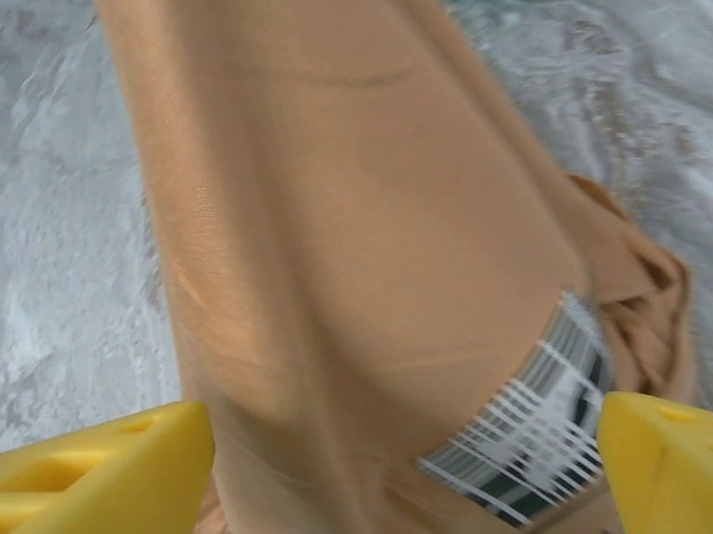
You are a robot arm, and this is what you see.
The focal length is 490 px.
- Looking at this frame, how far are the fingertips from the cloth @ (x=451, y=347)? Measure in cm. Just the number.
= 2.7
